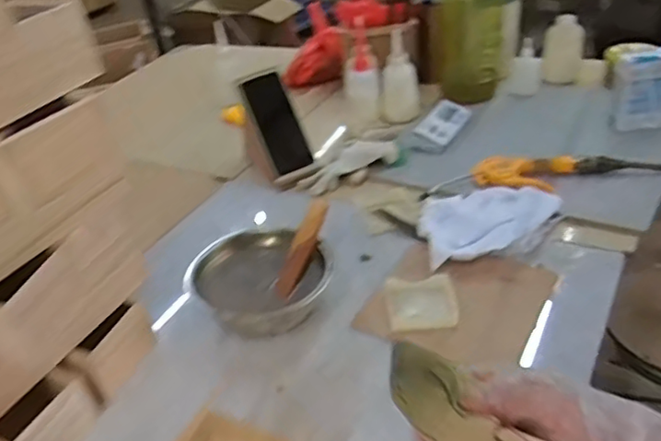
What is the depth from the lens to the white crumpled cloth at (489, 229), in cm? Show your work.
Opposite edges: (423, 237), (560, 197)
Real size parallel to the image plane ≈ 18.4 cm
Size in pixels = sqrt((560 - 423)^2 + (237 - 197)^2) = 143 px
Focal length ≈ 580 px
Depth = focal length * real size / size in pixels = 580 * 18.4 / 143 = 74.6 cm
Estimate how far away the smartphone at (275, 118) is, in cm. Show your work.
Opposite edges: (249, 76), (288, 174)
Real size parallel to the image plane ≈ 17.1 cm
Size in pixels = sqrt((288 - 249)^2 + (174 - 76)^2) = 105 px
Depth = focal length * real size / size in pixels = 580 * 17.1 / 105 = 94.5 cm
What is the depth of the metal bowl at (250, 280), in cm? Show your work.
Opposite edges: (184, 276), (331, 276)
Real size parallel to the image plane ≈ 17.8 cm
Size in pixels = 331 - 184 = 147 px
Depth = focal length * real size / size in pixels = 580 * 17.8 / 147 = 70.2 cm
